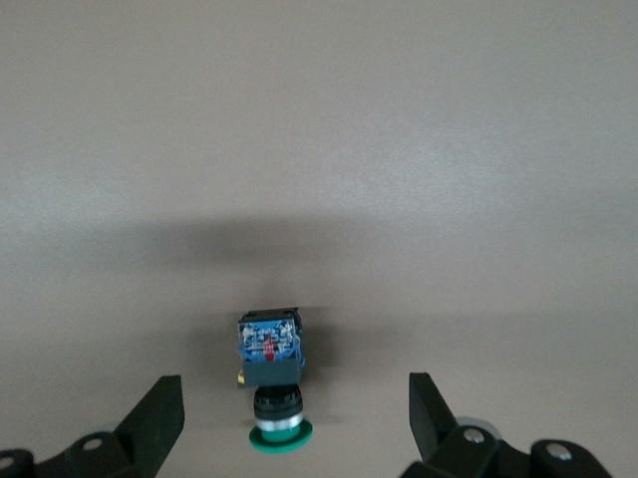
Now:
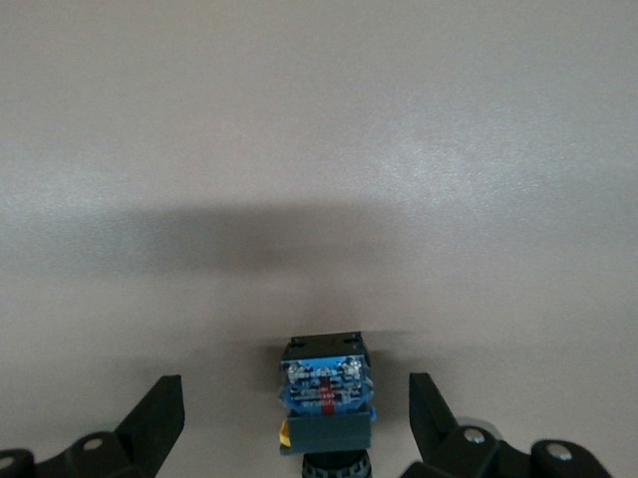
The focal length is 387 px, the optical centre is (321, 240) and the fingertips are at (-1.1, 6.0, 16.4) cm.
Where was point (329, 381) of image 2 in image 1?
[270, 337]
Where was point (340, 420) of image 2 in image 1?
[278, 364]
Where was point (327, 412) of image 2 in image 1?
[269, 358]
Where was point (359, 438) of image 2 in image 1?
[291, 376]
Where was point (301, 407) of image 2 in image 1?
[251, 355]
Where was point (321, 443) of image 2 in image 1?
[266, 380]
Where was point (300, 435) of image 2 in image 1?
[251, 375]
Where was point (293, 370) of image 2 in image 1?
[246, 330]
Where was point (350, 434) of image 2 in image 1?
[285, 373]
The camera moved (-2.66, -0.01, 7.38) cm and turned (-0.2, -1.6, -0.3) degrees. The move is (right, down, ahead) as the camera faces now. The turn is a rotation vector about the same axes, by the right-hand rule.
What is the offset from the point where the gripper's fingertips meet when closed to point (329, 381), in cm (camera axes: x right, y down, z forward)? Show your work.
In image 1: (270, 337)
Lens distortion: small
Corrected for the turn = (270, 337) rotated by (0.2, 1.6, 0.3) degrees = (280, 335)
Parallax in x = 280 − 329 = -49 px
Pixels from centre = 280 − 321 = -41 px
Depth = (focal length × move right − pixels from centre × move ahead) ÷ parallax = (387 × (-2.66) − (-41) × 7.38) ÷ (-49) = (-1029.42 − (-302.58)) ÷ (-49) = -726.84 ÷ (-49) = 14.8 cm
Right of the camera = (x − centre x) × depth ÷ focal length = (329 − 321) × 14.8 ÷ 387 = 0.3 cm
Down from the camera = (y − centre y) × depth ÷ focal length = (381 − 240) × 14.8 ÷ 387 = 5.4 cm
Offset = (right, down, depth) − fingertips = (0.3, 5.4, 14.8) − (-1.1, 6.0, 16.4) = (1.4, -0.6, -1.6) cm
Between the fingers? yes
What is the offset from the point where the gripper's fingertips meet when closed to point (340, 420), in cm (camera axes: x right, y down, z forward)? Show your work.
In image 1: (278, 364)
Lens distortion: small
Corrected for the turn = (278, 364) rotated by (0.2, 1.6, 0.3) degrees = (288, 362)
Parallax in y = 362 − 420 = -58 px
Pixels from centre = 362 − 240 = 122 px
Depth = (focal length × move down − pixels from centre × move ahead) ÷ parallax = (387 × (-0.01) − 122 × 7.38) ÷ (-58) = (-3.87 − 900.36) ÷ (-58) = -904.23 ÷ (-58) = 15.6 cm
Right of the camera = (x − centre x) × depth ÷ focal length = (340 − 321) × 15.6 ÷ 387 = 0.8 cm
Down from the camera = (y − centre y) × depth ÷ focal length = (420 − 240) × 15.6 ÷ 387 = 7.3 cm
Offset = (right, down, depth) − fingertips = (0.8, 7.3, 15.6) − (-1.1, 6.0, 16.4) = (1.9, 1.3, -0.8) cm
Between the fingers? maybe
